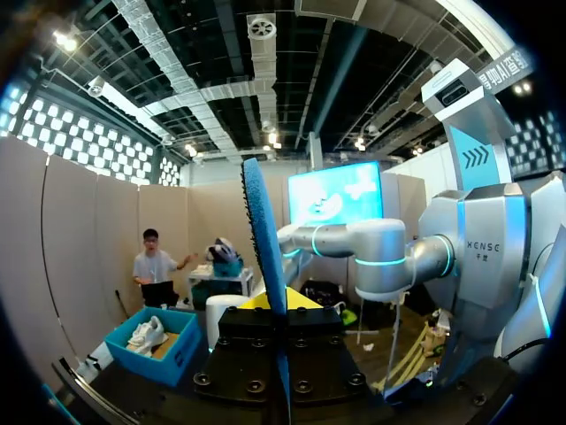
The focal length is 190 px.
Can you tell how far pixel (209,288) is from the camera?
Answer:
207.5 centimeters
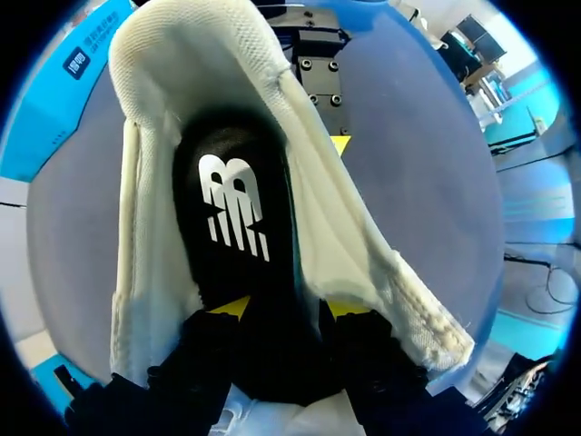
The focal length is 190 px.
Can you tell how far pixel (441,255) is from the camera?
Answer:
14.7 centimeters
